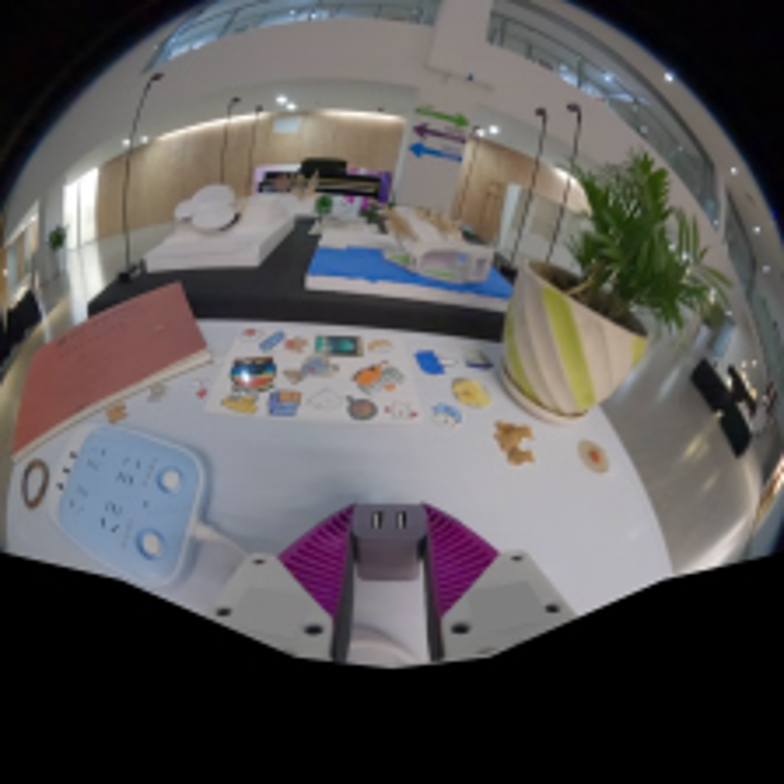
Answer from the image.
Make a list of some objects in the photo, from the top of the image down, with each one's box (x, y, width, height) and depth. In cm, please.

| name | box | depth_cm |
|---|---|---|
| green potted plant | [315, 192, 17, 42] | 90.4 |
| striped plant pot | [504, 262, 144, 162] | 26.6 |
| sticker sheet | [206, 326, 221, 98] | 32.0 |
| blue sticker | [416, 350, 28, 24] | 38.1 |
| yellow sticker | [452, 378, 38, 32] | 35.5 |
| blue sticker | [270, 392, 31, 24] | 28.6 |
| yellow sticker | [220, 396, 39, 20] | 27.5 |
| blue sticker | [430, 402, 32, 25] | 31.7 |
| round beige sticker | [578, 441, 31, 31] | 31.0 |

